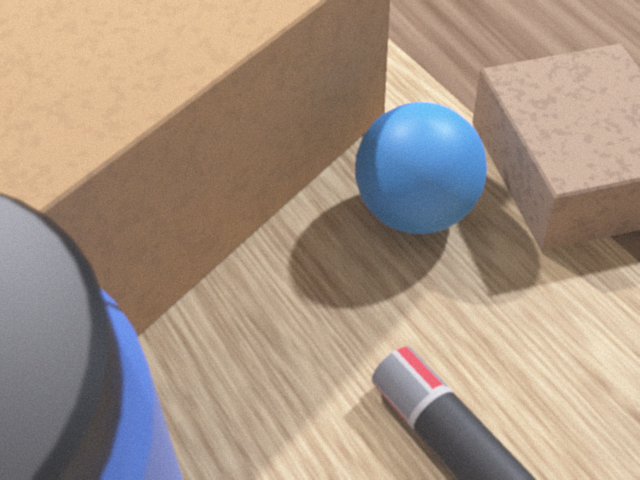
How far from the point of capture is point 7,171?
0.694 feet

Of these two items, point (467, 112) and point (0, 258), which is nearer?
point (0, 258)

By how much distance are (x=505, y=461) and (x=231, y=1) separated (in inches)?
5.64

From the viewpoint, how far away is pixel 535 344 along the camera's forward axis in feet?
0.842

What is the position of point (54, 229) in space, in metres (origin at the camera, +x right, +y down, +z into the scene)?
(-0.038, -0.002, 0.130)

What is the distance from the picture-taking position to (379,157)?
26.0cm

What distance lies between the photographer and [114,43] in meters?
0.242

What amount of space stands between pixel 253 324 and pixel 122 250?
0.048 meters

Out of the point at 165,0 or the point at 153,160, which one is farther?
the point at 165,0

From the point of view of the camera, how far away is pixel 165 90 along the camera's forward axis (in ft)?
0.752

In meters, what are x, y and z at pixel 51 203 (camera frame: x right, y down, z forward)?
(-0.061, -0.008, 0.205)

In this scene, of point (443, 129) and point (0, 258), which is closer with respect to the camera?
point (0, 258)

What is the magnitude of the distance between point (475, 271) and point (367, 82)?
0.073 m

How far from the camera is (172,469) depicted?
0.148 meters

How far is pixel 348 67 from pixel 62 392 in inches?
7.47

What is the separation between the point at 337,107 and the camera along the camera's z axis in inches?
11.38

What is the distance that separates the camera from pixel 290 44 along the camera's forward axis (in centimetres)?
25.0
